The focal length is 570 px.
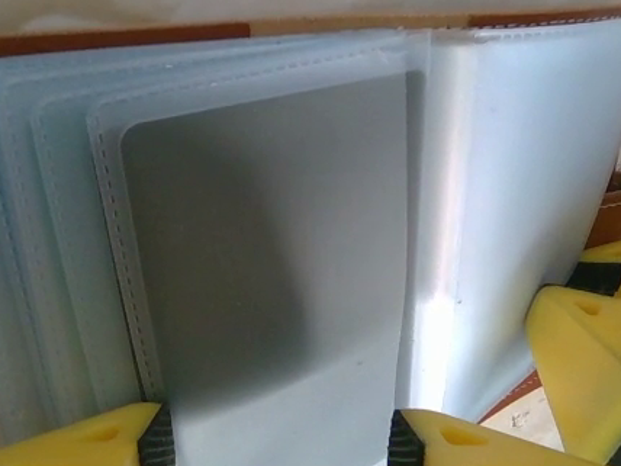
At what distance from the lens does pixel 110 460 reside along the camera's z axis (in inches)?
2.71

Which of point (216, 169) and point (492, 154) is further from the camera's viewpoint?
point (492, 154)

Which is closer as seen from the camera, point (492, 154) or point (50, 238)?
point (50, 238)

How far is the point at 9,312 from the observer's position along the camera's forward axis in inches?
3.06

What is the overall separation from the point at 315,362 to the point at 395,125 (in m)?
0.04

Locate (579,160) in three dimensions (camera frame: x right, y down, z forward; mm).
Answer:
(57, -15, 123)

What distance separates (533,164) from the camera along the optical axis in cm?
11.3

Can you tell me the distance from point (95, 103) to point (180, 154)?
0.042 feet

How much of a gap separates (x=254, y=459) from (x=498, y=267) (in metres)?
0.06

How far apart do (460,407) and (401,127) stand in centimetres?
6.9

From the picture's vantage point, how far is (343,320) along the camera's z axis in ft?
0.35

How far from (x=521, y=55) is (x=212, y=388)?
77mm

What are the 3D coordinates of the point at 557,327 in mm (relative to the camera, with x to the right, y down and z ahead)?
(55, 21, 130)

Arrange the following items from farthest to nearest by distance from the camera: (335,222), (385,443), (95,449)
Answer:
(385,443) > (335,222) > (95,449)

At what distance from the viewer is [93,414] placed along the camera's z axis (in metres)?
0.09

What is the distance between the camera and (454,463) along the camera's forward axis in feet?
0.23

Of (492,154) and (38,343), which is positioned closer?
(38,343)

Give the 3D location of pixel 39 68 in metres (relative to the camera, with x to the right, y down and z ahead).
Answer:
(-0.034, -0.021, 0.070)

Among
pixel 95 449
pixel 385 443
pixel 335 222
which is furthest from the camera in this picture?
pixel 385 443

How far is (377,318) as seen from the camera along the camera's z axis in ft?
0.37

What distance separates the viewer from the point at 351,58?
8.9 cm

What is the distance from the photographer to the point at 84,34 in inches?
3.07
